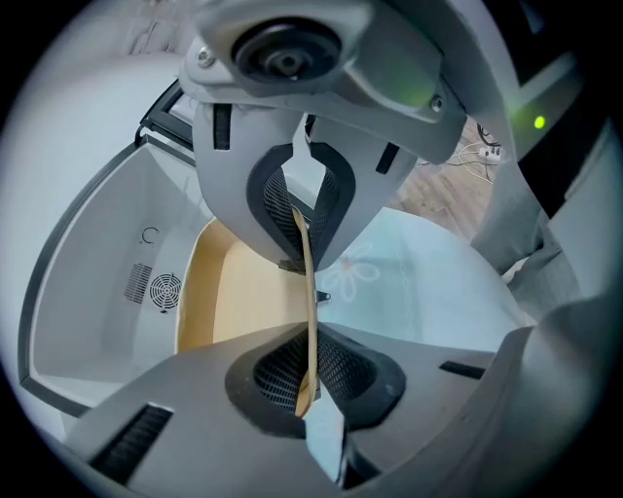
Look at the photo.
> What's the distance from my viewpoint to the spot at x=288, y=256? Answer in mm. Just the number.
120
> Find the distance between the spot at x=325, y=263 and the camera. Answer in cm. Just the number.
12.7
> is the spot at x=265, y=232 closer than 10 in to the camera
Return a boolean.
true
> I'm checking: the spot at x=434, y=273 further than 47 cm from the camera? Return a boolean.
false
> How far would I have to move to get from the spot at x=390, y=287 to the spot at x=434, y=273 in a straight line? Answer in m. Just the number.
0.076
